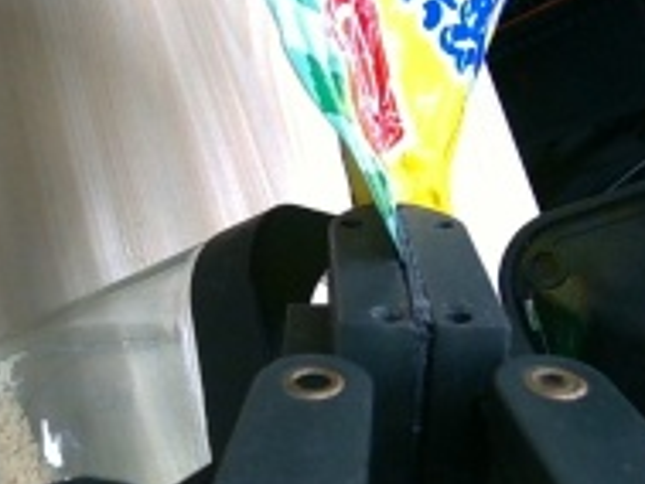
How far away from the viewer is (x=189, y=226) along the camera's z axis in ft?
0.78

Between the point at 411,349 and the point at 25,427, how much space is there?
0.12 m

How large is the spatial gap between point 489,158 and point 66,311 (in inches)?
15.88

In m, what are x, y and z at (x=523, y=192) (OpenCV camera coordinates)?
(0.156, -0.039, 0.572)

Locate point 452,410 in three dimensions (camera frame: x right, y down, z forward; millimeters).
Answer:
(15, 19, 84)

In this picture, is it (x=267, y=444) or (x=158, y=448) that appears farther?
(x=158, y=448)

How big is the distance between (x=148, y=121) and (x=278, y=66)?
0.319 feet

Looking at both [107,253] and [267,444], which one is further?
[107,253]

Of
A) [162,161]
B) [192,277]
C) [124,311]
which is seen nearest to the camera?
[192,277]

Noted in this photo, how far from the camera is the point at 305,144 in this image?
31.4 cm

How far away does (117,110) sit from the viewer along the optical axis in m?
0.23

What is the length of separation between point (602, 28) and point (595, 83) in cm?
18.5

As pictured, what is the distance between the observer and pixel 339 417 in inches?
2.65

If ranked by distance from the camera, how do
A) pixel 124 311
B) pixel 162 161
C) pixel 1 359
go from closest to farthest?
pixel 1 359
pixel 124 311
pixel 162 161

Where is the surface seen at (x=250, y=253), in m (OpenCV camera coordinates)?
(-0.011, 0.002, 0.118)

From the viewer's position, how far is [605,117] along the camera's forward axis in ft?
6.25

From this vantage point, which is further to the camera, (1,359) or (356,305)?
(1,359)

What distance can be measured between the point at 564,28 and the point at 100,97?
211.0cm

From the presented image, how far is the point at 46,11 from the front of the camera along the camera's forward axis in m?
0.21

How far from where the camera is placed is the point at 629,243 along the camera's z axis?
0.17 meters

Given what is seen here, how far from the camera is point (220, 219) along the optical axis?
0.821 feet

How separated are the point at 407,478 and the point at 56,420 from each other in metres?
0.11

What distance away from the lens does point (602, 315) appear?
170 mm
